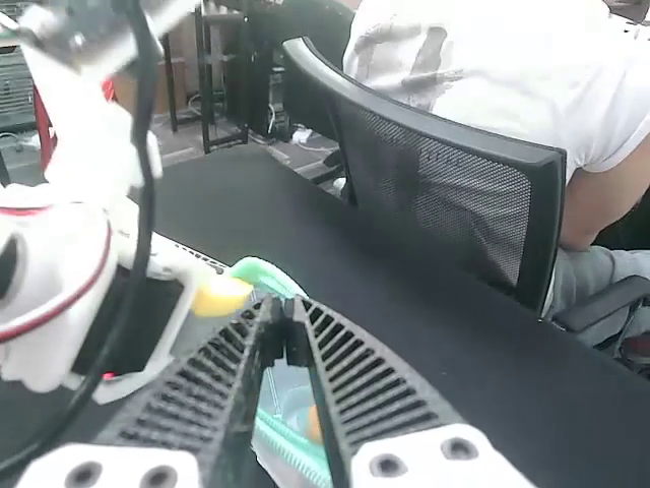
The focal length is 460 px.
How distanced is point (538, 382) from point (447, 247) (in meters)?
0.260

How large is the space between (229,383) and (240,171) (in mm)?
633

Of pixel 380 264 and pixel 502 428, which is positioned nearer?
pixel 502 428

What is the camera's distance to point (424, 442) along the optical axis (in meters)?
0.080

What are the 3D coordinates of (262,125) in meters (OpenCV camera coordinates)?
(-0.283, -0.564, 2.311)

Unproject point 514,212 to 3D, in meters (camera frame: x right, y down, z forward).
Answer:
(0.226, -0.029, 0.535)

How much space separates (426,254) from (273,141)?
181.0 centimetres

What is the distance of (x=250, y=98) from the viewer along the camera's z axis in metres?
2.245

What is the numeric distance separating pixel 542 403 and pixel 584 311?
353 mm

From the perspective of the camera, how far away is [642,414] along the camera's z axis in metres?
0.417

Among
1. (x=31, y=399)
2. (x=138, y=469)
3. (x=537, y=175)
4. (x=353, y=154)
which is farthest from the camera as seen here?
(x=353, y=154)

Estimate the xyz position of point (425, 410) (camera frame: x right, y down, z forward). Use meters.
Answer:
(0.020, 0.033, 0.089)

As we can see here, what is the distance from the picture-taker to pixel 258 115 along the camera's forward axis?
228.7cm

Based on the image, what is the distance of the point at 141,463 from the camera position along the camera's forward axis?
0.242ft

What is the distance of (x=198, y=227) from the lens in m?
0.587

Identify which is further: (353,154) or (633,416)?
(353,154)

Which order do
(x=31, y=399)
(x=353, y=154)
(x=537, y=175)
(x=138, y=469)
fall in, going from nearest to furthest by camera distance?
(x=138, y=469), (x=31, y=399), (x=537, y=175), (x=353, y=154)

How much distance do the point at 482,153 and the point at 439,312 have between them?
17.8 cm

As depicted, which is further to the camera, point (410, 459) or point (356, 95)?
point (356, 95)

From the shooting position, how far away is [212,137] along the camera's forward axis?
2.266 metres

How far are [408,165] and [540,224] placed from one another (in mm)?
177

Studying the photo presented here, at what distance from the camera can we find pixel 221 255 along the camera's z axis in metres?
0.546

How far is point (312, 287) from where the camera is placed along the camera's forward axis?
1.692ft
